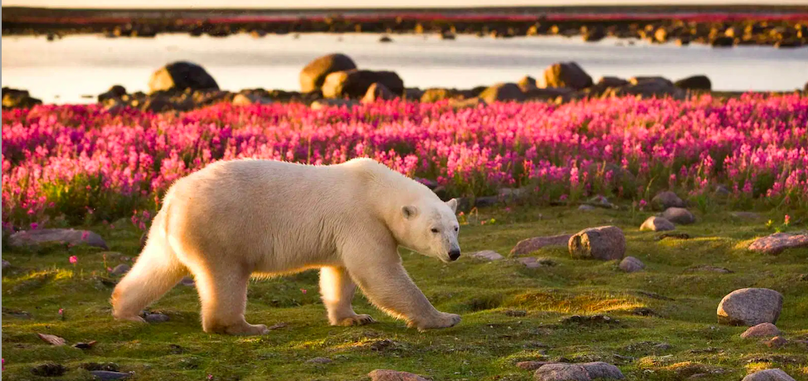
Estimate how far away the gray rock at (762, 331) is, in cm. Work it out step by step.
Endpoints: (739, 335), (780, 331)
Actual size ~ 28.9 cm
Size in pixels = sqrt((780 - 739)**2 + (335 - 331)**2) = 41 px
Focal length ~ 1020 px
Distance = focal length * actual size / size in pixels = 1020 * 28.9 / 41 = 719.0 cm
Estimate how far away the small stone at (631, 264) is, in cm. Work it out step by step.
Endpoints: (618, 265), (645, 265)
Actual size ~ 27.8 cm
Size in pixels = 645 - 618 = 27 px
Distance = focal length * actual size / size in pixels = 1020 * 27.8 / 27 = 1050.2 cm
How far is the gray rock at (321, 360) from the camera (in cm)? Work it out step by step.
Endpoints: (306, 360), (332, 360)
Actual size ~ 16.8 cm
Size in pixels = 332 - 306 = 26 px
Distance = focal length * actual size / size in pixels = 1020 * 16.8 / 26 = 659.1 cm
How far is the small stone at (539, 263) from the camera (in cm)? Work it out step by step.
Endpoints: (519, 262), (555, 262)
Actual size ~ 37.7 cm
Size in pixels = 555 - 519 = 36 px
Distance = focal length * actual size / size in pixels = 1020 * 37.7 / 36 = 1068.2 cm
